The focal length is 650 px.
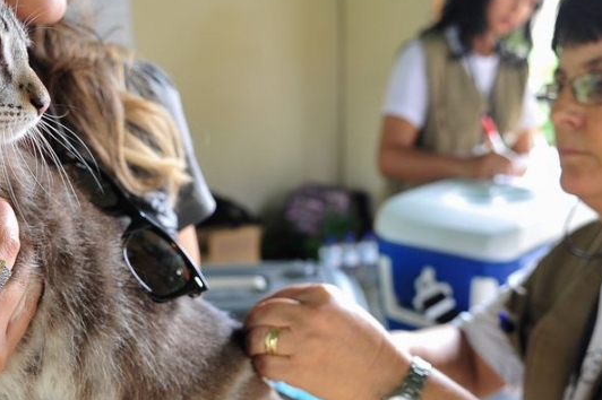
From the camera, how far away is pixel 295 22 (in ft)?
12.1

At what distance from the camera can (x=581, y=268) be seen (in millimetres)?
1265

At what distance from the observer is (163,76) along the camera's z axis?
1.07m

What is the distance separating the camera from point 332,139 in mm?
4009

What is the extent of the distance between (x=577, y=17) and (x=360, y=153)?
280cm

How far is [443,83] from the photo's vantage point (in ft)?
8.79

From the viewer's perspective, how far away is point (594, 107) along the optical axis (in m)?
1.11

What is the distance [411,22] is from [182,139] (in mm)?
2765

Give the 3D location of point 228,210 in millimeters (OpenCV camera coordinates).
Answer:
(-368, 55, 3235)

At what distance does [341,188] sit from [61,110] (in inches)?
122

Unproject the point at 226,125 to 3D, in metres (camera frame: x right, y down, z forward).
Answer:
(-0.40, -0.39, 3.48)

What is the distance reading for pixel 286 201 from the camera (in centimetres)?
373

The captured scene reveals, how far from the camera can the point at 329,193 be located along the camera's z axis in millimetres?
3691

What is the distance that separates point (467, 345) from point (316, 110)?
8.87 ft

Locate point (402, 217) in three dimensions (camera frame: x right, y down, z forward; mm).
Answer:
(319, 58, 2108)

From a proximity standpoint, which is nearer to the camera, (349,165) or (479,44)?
(479,44)

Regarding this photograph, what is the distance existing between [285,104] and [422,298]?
1.95 m

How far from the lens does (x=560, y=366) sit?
3.84ft

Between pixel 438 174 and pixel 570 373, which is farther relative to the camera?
pixel 438 174

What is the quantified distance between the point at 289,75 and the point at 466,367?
2661 mm

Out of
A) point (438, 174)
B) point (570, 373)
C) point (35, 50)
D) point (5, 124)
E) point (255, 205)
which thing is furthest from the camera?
point (255, 205)

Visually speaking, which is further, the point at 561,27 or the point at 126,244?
the point at 561,27

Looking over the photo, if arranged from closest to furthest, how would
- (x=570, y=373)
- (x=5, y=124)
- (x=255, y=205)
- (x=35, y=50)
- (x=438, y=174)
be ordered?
(x=5, y=124) < (x=35, y=50) < (x=570, y=373) < (x=438, y=174) < (x=255, y=205)
